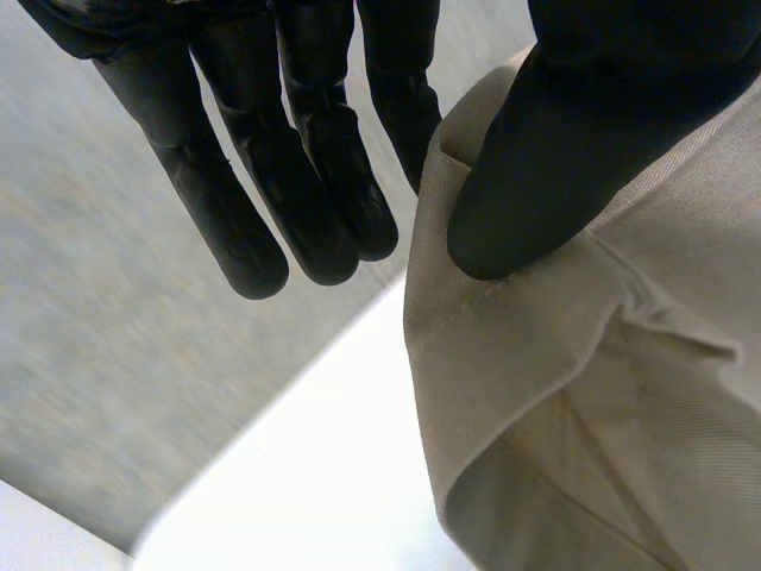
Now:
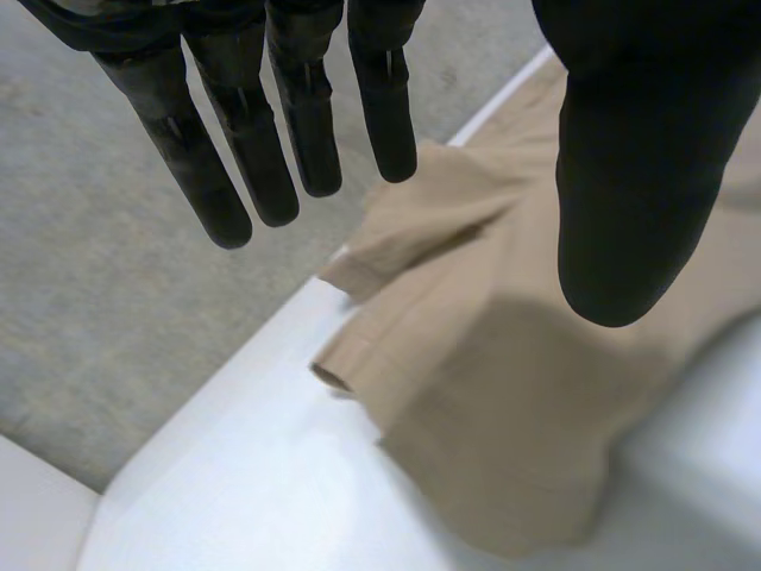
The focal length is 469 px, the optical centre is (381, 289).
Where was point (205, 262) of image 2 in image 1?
[233, 337]
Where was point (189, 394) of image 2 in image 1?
[212, 456]
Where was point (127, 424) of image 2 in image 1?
[154, 485]
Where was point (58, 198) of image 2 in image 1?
[106, 283]
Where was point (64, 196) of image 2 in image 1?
[112, 282]
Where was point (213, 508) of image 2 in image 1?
out of view
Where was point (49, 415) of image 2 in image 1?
[82, 481]
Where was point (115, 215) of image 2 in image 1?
[156, 298]
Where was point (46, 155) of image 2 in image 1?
[99, 245]
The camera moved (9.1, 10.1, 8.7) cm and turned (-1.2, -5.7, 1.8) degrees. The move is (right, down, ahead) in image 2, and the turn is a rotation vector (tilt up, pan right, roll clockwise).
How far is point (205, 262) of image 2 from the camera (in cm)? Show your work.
Match in image 1: (233, 337)
Lens distortion: small
Without the rotation = (233, 337) rotated by (1.2, 5.7, -1.8) degrees = (285, 330)
Parallax in x = 285 − 205 = 80 px
Pixels from centre = 285 − 381 = -96 px
Depth = (focal length × move right − pixels from centre × move ahead) / parallax = (469 × 9.1 − (-96) × 8.7) / 80 = (4267.9 − (-835.2)) / 80 = 5103.1 / 80 = 63.8 cm
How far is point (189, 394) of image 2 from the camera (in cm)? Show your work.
Match in image 1: (212, 456)
Lens distortion: small
Without the rotation = (212, 456) rotated by (1.2, 5.7, -1.8) degrees = (269, 445)
Parallax in x = 269 − 189 = 80 px
Pixels from centre = 269 − 381 = -112 px
Depth = (focal length × move right − pixels from centre × move ahead) / parallax = (469 × 9.1 − (-112) × 8.7) / 80 = (4267.9 − (-974.4)) / 80 = 5242.3 / 80 = 65.5 cm
